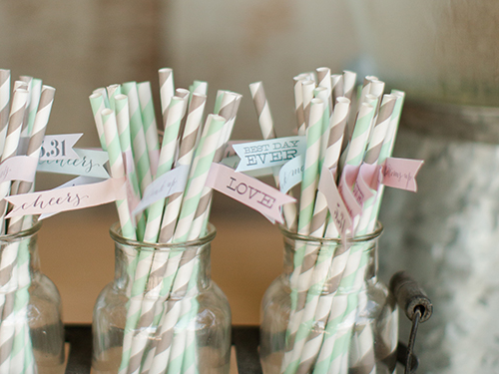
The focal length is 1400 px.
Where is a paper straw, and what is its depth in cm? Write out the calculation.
Pixel: (184, 161)
Opposite edges: (165, 241), (199, 94)
Size in pixels = sqrt((199 - 165)^2 + (241 - 94)^2) = 151 px
Physical size ≈ 7.1 cm
Distance from the camera = focal length * physical size / size in pixels = 1400 * 7.1 / 151 = 65.8 cm
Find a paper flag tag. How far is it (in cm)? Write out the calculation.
Pixel: (68, 197)
Opposite edges: (8, 214), (126, 187)
Size in pixels = sqrt((126 - 8)^2 + (214 - 187)^2) = 121 px
Physical size ≈ 5.7 cm
Distance from the camera = focal length * physical size / size in pixels = 1400 * 5.7 / 121 = 66.0 cm
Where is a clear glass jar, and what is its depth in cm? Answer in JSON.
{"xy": [161, 354], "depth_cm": 65.8}
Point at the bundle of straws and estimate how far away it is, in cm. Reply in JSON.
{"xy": [161, 270], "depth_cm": 65.5}
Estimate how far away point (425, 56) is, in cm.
78.9
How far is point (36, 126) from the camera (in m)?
0.662
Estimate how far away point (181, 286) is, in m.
0.658
